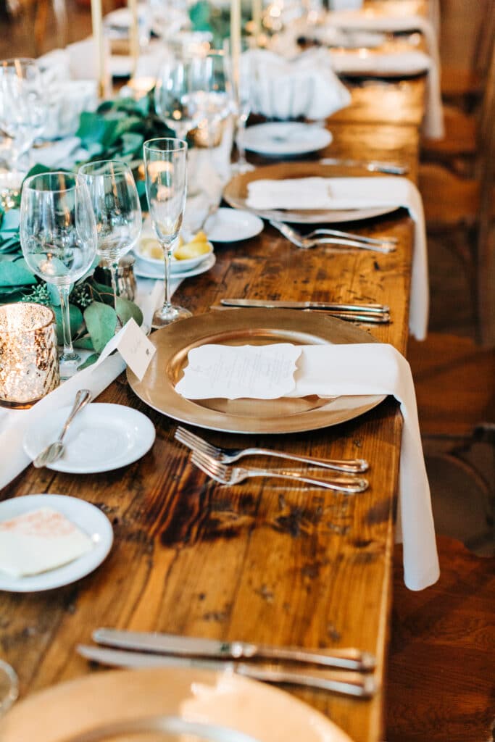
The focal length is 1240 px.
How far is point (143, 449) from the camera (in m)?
1.322
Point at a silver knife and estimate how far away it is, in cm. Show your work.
Location: (241, 669)
Edges: (76, 648), (375, 686)
Span in the image = √((375 − 76)² + (686 − 648)²) = 301 px
Physical span ≈ 26.3 cm
Depth = focal length × physical span ÷ span in the image = 1240 × 26.3 ÷ 301 = 108.3 cm
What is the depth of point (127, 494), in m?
1.289
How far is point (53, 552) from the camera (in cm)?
116.9
